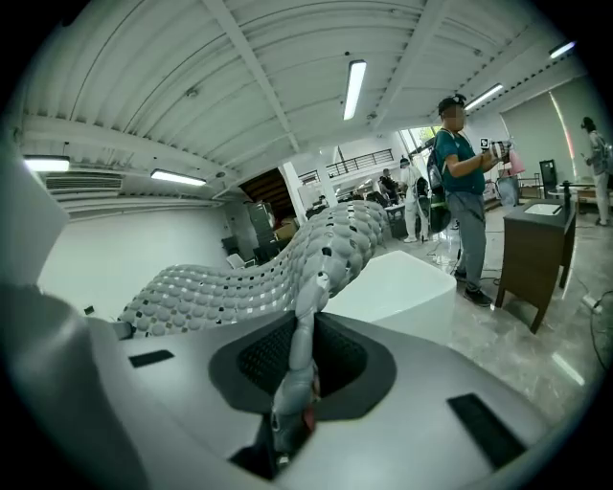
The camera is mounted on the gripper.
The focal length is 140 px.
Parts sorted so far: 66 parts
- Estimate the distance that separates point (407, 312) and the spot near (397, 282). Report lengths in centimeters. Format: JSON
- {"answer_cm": 26}
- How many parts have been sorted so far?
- So far, 66 parts have been sorted.
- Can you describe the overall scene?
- This is a fisheye view of an indoor workspace with a pale ribbed ceiling, bright lights and a shiny floor. A curving grey structure covered in rounded, scale-like segments stretches across the middle, with smooth grey surfaces in front of it. Several people are standing on the right and in the background, near a dark desk and other equipment.
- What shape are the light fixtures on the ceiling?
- They are long, narrow rectangles.
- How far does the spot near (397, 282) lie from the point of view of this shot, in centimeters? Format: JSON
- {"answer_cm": 79}
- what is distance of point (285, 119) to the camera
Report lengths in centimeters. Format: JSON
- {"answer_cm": 178}
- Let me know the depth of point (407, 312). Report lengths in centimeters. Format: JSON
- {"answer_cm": 56}
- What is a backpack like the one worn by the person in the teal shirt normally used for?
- It is normally used for carrying belongings on a person's back.
